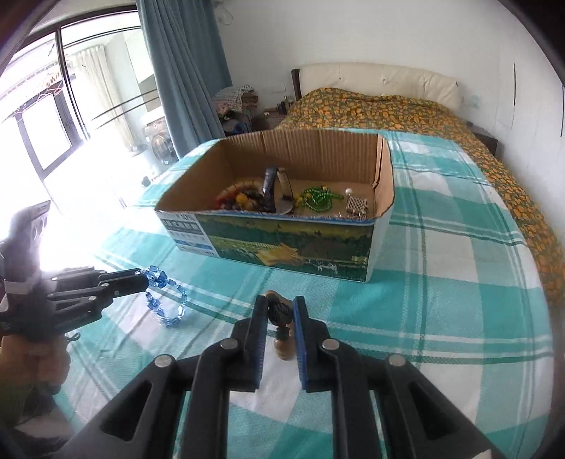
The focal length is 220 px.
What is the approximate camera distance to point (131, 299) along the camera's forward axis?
26.0 cm

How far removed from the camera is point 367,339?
6.87 inches

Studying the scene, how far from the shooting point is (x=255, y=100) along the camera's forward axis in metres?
2.070

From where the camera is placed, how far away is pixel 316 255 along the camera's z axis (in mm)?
209

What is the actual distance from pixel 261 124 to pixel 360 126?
1.246 meters

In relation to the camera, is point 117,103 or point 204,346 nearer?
point 204,346

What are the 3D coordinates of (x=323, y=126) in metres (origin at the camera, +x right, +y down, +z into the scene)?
(0.340, -0.900, 1.457)

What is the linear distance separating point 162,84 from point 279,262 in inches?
73.17

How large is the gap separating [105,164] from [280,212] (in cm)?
300.9

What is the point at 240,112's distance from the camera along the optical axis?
77.89 inches

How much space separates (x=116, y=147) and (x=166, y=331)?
3145mm

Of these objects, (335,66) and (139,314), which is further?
(335,66)

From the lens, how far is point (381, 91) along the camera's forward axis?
1499 mm

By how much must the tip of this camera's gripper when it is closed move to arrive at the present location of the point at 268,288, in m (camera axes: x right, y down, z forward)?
(-0.012, 0.012, 0.108)

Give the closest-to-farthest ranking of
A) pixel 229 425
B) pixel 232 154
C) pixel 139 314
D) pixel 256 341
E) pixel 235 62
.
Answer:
pixel 256 341 → pixel 229 425 → pixel 139 314 → pixel 232 154 → pixel 235 62

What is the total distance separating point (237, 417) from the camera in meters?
0.143

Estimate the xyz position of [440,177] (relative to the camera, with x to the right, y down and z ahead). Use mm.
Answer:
(313, -129, 318)

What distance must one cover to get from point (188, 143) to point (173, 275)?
5.713 feet

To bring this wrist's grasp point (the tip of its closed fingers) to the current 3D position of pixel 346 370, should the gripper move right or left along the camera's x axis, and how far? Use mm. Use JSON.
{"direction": "right", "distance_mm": 22}

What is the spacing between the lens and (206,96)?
1.522 m

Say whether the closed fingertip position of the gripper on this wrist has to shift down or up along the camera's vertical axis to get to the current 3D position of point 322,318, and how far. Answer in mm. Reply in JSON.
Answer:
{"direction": "down", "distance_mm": 35}

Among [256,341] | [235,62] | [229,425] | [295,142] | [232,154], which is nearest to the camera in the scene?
[256,341]

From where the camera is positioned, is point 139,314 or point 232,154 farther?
point 232,154

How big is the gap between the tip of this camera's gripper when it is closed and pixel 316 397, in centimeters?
9.9

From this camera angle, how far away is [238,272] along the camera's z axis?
0.859 ft

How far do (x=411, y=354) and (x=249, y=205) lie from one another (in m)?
0.277

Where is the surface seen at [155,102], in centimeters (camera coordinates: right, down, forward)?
(-148.8, -172.4, 190.0)
